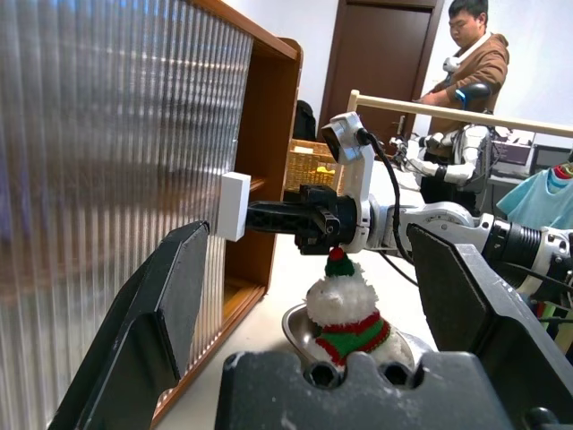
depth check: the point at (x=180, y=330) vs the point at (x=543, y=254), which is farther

the point at (x=543, y=254)

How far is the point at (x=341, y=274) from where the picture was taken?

around 33.0 cm

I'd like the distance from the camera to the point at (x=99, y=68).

around 16.0 cm

